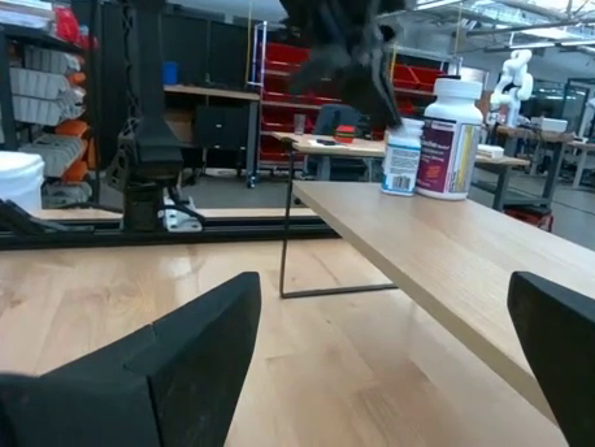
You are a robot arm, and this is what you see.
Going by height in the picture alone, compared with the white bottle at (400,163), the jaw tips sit lower.
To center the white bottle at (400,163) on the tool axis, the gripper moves 2 in to the right and 2 in down.
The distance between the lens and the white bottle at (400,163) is 18 in.
